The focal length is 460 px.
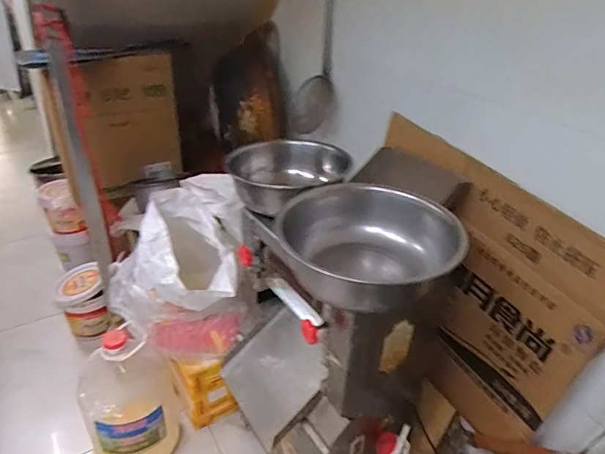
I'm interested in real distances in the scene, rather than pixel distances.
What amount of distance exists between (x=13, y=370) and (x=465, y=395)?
164.6cm

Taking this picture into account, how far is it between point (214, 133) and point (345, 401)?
1.443m

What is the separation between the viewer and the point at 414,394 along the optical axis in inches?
52.47

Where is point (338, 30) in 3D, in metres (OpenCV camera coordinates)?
(0.114, -0.616, 1.432)

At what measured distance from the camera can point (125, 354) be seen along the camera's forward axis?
51.13 inches

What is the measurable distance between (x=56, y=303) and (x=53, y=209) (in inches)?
18.03

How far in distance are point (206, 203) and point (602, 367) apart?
3.631 feet

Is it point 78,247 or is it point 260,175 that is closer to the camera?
point 260,175

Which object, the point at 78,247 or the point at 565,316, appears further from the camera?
the point at 78,247

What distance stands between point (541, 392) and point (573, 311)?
22.8cm

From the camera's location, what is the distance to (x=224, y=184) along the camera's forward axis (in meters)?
1.532

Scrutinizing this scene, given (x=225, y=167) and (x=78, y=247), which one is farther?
(x=78, y=247)

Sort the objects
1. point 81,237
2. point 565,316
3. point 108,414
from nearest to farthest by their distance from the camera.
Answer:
point 565,316
point 108,414
point 81,237

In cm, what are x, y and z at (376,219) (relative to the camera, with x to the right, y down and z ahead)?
(16.9, -1.7, 103.7)

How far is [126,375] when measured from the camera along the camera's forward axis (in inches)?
62.46

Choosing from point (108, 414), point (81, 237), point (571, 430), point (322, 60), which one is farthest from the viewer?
point (81, 237)

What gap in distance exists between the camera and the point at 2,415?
1618 millimetres

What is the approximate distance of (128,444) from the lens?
1.344 metres

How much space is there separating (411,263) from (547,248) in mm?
282

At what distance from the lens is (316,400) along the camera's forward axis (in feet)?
3.803

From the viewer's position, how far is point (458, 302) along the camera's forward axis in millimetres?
1205

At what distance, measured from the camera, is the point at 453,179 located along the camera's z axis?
3.662 ft

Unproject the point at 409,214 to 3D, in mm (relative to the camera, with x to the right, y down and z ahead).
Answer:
(237, -29, 1016)
